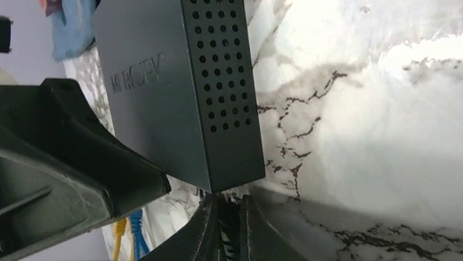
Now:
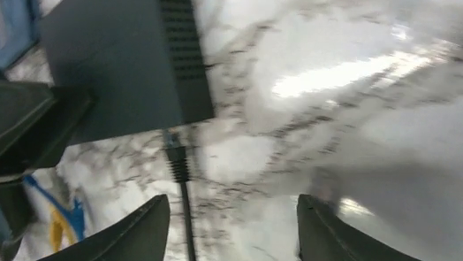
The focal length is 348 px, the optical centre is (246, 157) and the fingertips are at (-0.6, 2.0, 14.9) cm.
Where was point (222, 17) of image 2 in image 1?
[278, 43]
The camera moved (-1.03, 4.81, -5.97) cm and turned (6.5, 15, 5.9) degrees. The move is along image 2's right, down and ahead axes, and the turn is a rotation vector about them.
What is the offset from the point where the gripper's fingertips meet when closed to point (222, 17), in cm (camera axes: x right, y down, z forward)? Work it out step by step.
Match in image 1: (278, 43)
Lens distortion: small
Without the rotation = (278, 43) rotated by (-6.5, -15, -5.9) degrees = (177, 86)
Shift in y = 86 − 17 = 69 px
Pixels from centre = 86 − 157 = -71 px
Depth = (focal length × move down − pixels from centre × move ahead) / shift = (348 × 4.81 − (-71) × (-5.97)) / 69 = (1673.88 − 423.87) / 69 = 1250.01 / 69 = 18.1 cm
Right of the camera = (x − centre x) × depth / focal length = (222 − 246) × 18.1 / 348 = -1.2 cm
Down from the camera = (y − centre y) × depth / focal length = (17 − 157) × 18.1 / 348 = -7.3 cm
From the fingertips = (right, down, depth) − fingertips = (-1.2, -7.3, 18.1) − (-0.6, 2.0, 14.9) = (-0.6, -9.3, 3.2) cm
Between the fingers? no
